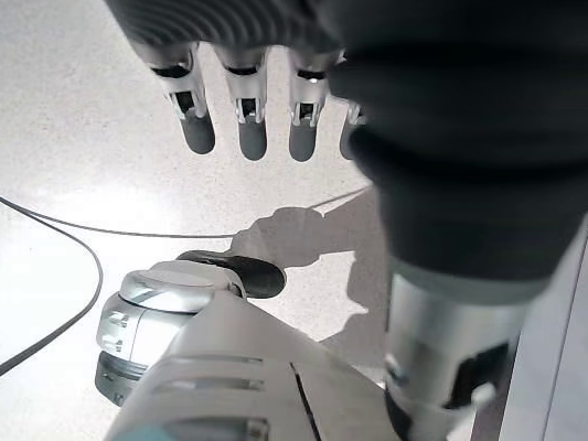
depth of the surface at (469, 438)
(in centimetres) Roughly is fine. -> 64 cm
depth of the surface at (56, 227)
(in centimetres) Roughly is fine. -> 57 cm
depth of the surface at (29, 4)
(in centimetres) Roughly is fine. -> 58 cm
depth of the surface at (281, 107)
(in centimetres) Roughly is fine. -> 64 cm
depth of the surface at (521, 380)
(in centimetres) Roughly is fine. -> 55 cm
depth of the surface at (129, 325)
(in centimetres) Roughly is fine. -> 21 cm
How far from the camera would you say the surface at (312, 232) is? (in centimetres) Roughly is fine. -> 64 cm
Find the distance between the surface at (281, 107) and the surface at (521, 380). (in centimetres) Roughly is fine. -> 61 cm
